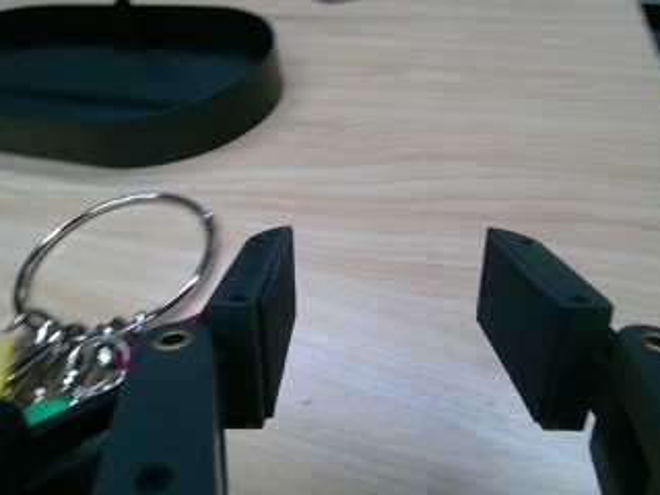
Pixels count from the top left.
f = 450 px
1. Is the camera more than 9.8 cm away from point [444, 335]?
Yes.
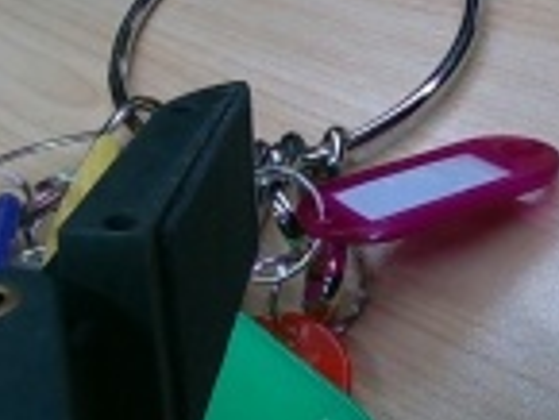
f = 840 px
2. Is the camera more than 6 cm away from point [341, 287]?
Yes.
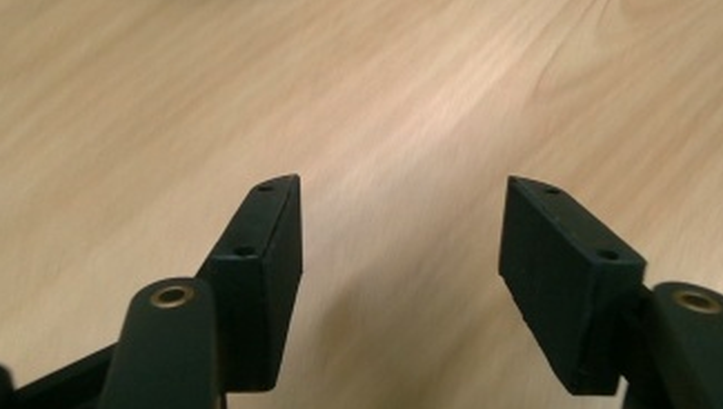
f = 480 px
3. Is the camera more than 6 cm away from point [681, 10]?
Yes.
